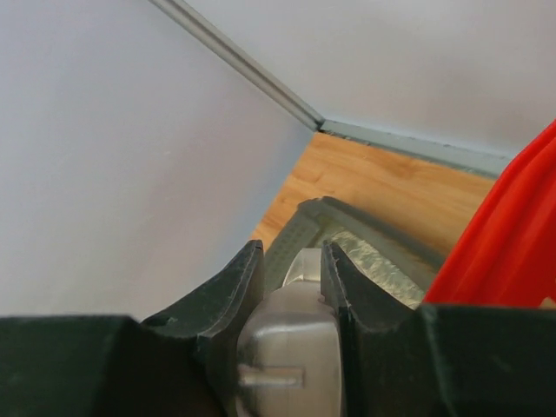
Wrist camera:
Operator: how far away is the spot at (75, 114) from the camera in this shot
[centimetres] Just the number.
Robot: 62.0
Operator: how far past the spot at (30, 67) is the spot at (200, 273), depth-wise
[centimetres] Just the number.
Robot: 22.0
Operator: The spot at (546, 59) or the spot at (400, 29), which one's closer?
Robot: spot at (546, 59)
